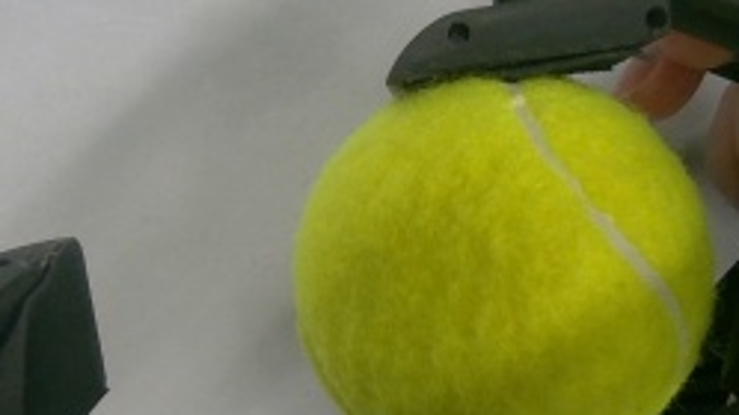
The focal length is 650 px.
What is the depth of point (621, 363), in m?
0.091
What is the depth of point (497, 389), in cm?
9.3
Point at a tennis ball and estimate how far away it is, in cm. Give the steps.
Location: (506, 253)
Endpoints: (295, 283), (710, 283)
Size in pixels = 710 − 295 = 415 px
True size ≈ 6.2 cm
Depth = focal length × true size ÷ size in pixels = 650 × 6.2 ÷ 415 = 9.7 cm
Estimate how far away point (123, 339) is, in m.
0.169
